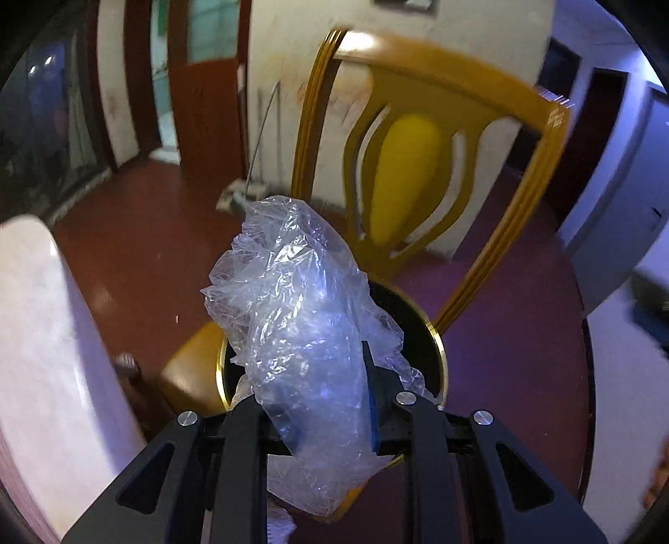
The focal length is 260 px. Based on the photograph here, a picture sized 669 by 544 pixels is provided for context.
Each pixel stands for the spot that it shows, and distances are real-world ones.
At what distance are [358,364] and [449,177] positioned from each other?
0.35 meters

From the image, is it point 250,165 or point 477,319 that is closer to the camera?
point 477,319

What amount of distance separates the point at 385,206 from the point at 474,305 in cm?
101.2

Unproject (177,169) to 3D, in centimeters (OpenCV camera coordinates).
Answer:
(-130.7, -94.9, 171.4)

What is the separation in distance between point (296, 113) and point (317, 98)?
0.96 metres

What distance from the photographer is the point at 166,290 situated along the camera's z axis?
103.7cm

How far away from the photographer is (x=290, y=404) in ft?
0.23

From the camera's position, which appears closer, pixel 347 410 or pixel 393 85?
pixel 347 410

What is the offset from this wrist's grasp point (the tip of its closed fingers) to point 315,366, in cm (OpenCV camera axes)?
(-0.5, -0.9, -5.3)

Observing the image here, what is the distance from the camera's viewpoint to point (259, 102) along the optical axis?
1.12 meters

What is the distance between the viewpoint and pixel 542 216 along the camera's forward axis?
2.01m

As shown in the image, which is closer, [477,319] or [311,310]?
[311,310]

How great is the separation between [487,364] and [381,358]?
1.13m

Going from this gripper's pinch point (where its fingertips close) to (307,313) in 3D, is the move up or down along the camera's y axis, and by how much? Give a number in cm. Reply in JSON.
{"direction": "up", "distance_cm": 2.4}

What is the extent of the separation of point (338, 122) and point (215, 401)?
1.22m

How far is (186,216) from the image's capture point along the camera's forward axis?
1353 mm

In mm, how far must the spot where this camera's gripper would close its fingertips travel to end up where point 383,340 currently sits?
27

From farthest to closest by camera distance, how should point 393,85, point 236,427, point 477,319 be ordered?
1. point 477,319
2. point 393,85
3. point 236,427

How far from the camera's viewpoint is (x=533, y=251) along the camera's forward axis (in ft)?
5.11

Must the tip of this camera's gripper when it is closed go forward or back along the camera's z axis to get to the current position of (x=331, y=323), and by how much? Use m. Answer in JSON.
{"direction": "back", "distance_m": 0.043}

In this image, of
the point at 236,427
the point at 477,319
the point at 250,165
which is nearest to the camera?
the point at 236,427

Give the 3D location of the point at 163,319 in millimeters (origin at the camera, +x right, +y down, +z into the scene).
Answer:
(-748, 159, 951)

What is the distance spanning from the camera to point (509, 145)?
0.79 meters

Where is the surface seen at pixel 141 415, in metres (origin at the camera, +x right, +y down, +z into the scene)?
(-0.733, 0.508, 0.683)

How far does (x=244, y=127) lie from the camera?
49.95 inches

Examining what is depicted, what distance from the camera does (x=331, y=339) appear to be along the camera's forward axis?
0.278 feet

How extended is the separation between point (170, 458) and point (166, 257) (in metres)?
1.40
